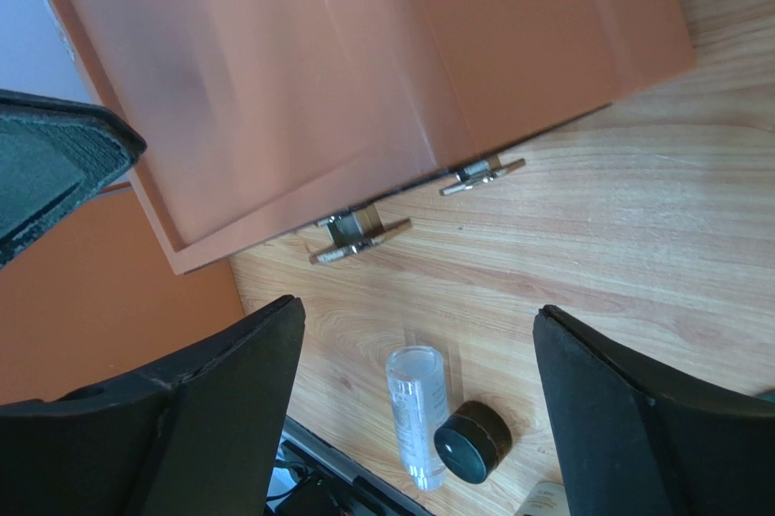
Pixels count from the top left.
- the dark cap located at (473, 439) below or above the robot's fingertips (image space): below
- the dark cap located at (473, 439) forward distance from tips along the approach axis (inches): 0.7
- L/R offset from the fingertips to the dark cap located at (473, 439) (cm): right by 3.7
